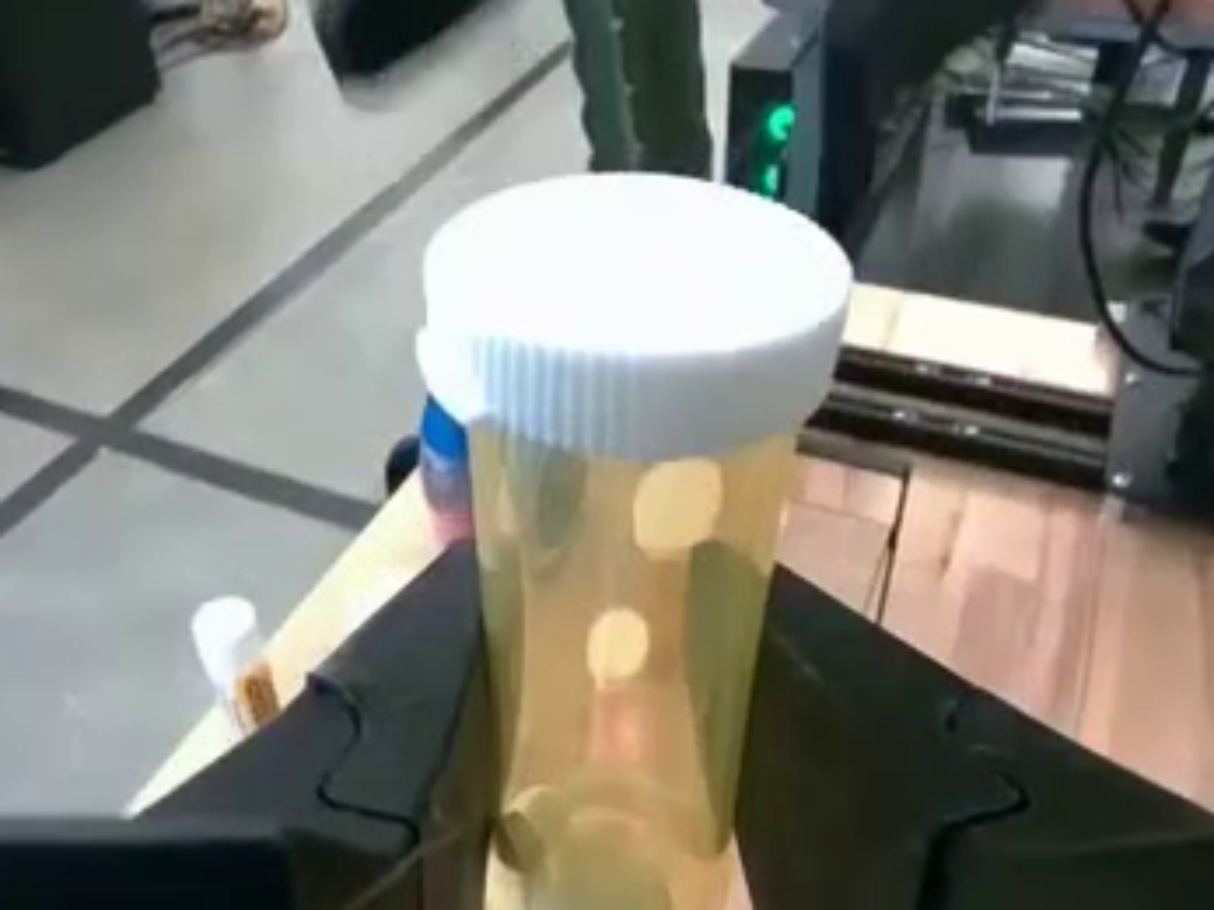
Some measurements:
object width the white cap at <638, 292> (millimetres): 27
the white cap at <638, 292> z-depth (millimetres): 74
